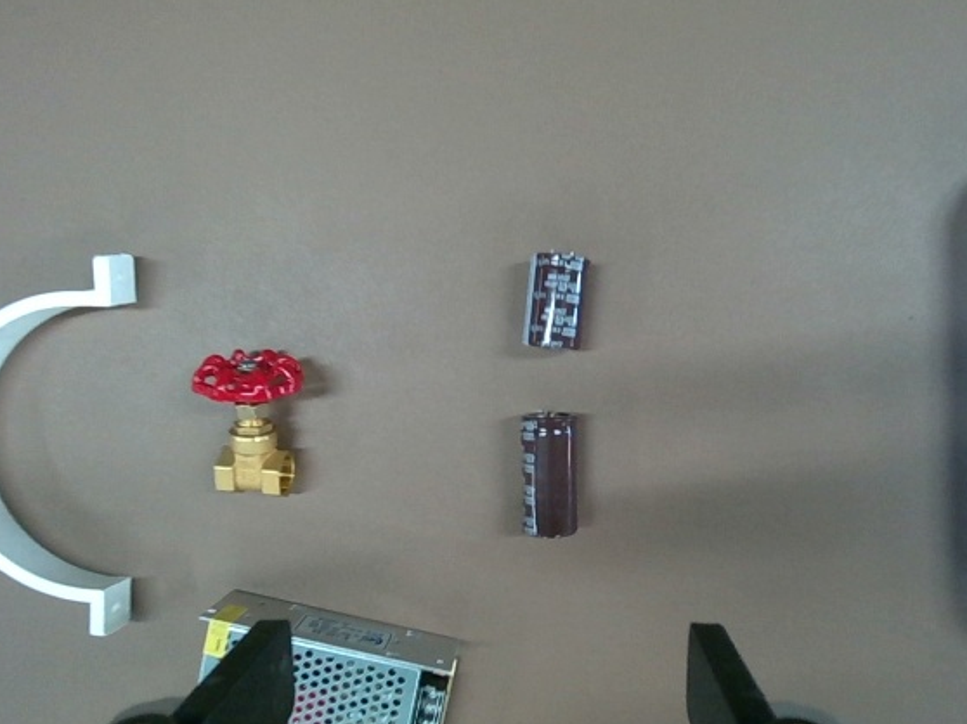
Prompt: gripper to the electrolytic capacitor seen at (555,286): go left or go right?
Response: Right

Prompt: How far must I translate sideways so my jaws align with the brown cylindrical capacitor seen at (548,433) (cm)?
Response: 1.8 cm right

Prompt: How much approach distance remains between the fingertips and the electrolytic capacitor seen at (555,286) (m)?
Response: Roughly 0.172 m

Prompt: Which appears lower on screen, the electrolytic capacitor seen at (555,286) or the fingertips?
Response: The fingertips

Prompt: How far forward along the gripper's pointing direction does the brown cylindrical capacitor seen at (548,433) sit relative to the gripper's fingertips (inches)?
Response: Roughly 6.8 in

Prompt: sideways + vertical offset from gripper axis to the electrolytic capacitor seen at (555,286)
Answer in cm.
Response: 2.1 cm right, then 10.5 cm up

